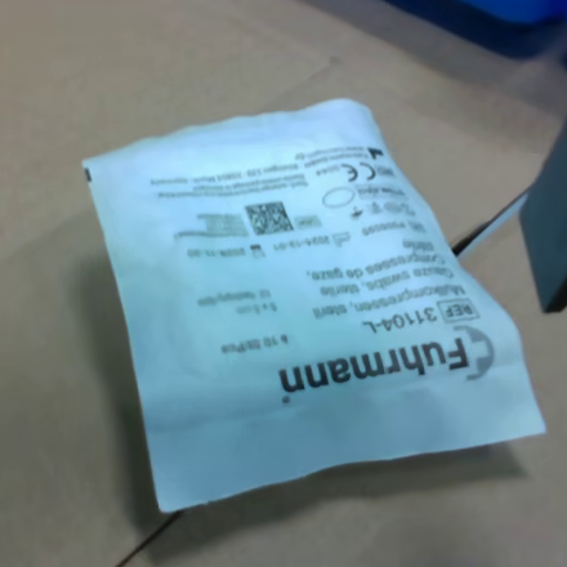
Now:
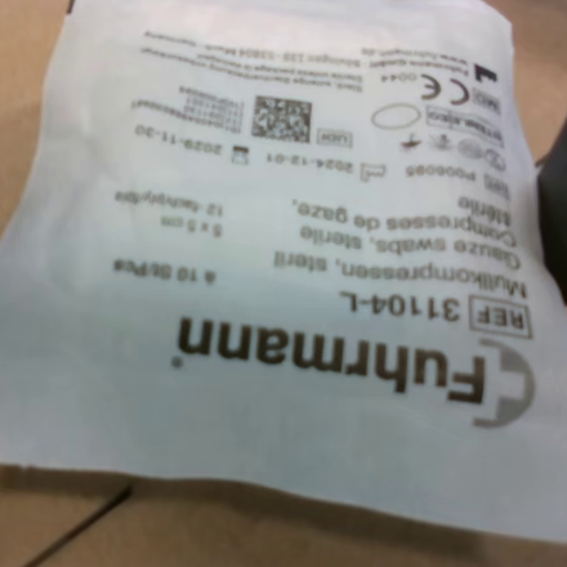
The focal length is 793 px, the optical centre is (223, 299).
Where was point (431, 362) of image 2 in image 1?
[432, 350]
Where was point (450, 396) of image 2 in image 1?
[450, 367]
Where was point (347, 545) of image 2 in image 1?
[385, 477]
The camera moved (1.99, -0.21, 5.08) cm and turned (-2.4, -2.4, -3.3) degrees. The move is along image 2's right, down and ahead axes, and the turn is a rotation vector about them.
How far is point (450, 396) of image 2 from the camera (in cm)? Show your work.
In image 1: (450, 367)
Lens distortion: small
Corrected for the turn = (450, 367) rotated by (2.4, 2.4, 3.3) degrees = (482, 348)
Parallax in y = 348 - 396 = -48 px
Pixels from centre = 348 - 299 = 49 px
Depth = (focal length * move down - pixels from centre * move ahead) / parallax = (793 * (-0.21) - 49 * 5.08) / (-48) = (-166.53 - 248.92) / (-48) = -415.45 / (-48) = 8.7 cm
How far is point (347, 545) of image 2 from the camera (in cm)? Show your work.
In image 1: (385, 477)
Lens distortion: small
Corrected for the turn = (385, 477) rotated by (2.4, 2.4, 3.3) degrees = (409, 454)
Parallax in y = 454 - 545 = -91 px
Pixels from centre = 454 - 299 = 155 px
Depth = (focal length * move down - pixels from centre * move ahead) / parallax = (793 * (-0.21) - 155 * 5.08) / (-91) = (-166.53 - 787.4) / (-91) = -953.93 / (-91) = 10.5 cm
